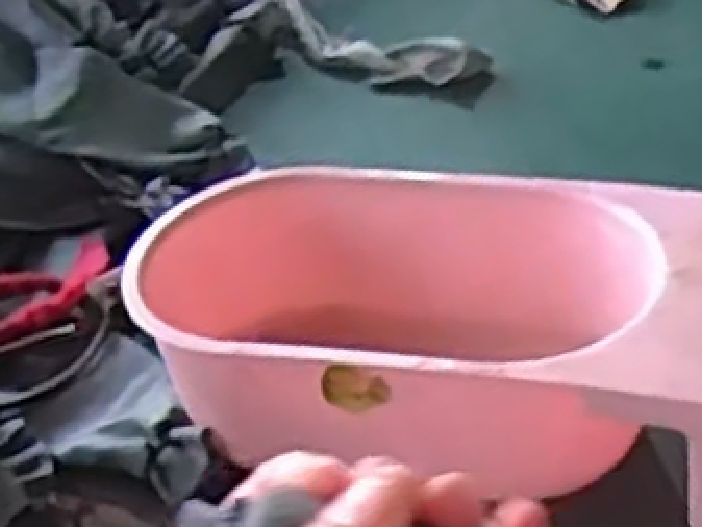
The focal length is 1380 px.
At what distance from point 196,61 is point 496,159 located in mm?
214

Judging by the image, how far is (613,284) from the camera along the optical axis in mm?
630

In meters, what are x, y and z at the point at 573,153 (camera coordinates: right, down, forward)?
(0.135, -0.067, 0.832)

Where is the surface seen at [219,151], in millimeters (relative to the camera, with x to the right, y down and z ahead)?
(-78, -67, 824)

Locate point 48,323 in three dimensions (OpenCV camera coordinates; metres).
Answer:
(-0.158, 0.031, 0.730)

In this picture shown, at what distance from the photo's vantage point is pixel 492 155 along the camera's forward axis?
2.772ft

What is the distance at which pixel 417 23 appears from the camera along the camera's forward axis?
1.005 metres

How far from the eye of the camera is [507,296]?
651mm

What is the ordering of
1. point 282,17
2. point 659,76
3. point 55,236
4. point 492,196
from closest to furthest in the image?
point 492,196
point 55,236
point 659,76
point 282,17

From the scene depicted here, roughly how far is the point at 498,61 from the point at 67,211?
1.048ft

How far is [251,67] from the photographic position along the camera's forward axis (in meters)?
0.958

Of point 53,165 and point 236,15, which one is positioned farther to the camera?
point 236,15

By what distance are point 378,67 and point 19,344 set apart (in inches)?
13.22

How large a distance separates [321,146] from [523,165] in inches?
5.10

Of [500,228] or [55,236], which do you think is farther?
[55,236]

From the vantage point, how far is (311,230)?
2.234ft

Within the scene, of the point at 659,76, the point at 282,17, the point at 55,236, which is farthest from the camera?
the point at 282,17

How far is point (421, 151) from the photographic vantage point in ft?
2.817

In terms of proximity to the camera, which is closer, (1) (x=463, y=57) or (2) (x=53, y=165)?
(2) (x=53, y=165)

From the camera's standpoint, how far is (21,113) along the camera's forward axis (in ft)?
2.647

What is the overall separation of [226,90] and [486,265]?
34.3cm

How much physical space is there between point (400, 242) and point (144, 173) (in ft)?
0.693

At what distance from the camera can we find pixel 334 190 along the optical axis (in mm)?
668
